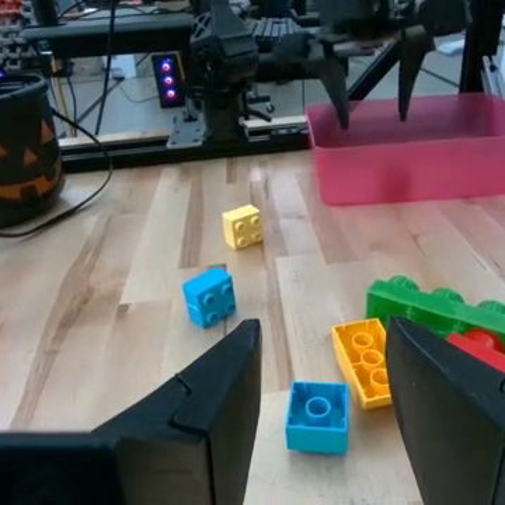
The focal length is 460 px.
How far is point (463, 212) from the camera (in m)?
0.462
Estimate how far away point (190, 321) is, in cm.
34.1
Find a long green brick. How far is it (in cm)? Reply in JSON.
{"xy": [436, 309], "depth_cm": 28.7}
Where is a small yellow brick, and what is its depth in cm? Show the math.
Position in the image: (243, 229)
Edges: (224, 233), (260, 221)
Apparent size = sqrt((260 - 224)^2 + (233 - 221)^2) = 38 px
True size ≈ 3.5 cm
Depth = focal length * true size / apparent size = 460 * 3.5 / 38 = 42.4 cm
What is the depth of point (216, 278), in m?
0.331
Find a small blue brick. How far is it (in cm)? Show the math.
Position in the image: (317, 415)
Edges: (316, 451), (319, 383)
Apparent size = sqrt((319 - 316)^2 + (451 - 383)^2) = 68 px
True size ≈ 3.5 cm
Depth = focal length * true size / apparent size = 460 * 3.5 / 68 = 23.7 cm
